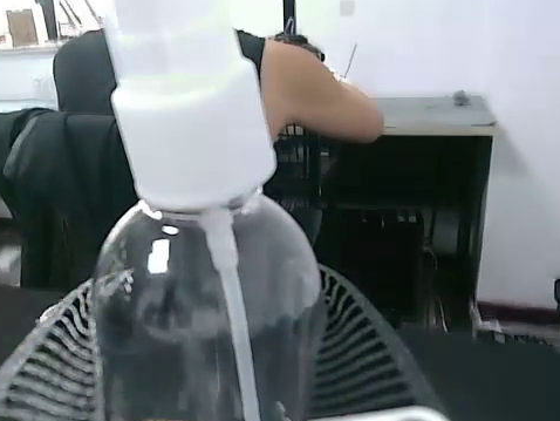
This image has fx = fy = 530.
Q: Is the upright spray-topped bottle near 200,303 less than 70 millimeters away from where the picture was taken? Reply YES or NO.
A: NO.
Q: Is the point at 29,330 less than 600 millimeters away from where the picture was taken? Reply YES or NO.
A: YES.
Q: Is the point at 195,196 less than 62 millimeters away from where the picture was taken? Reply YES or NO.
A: NO.
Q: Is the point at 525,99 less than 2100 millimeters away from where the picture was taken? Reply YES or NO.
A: YES.
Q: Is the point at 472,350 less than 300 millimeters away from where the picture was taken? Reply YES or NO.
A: NO.
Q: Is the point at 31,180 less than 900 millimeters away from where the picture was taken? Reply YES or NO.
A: YES.
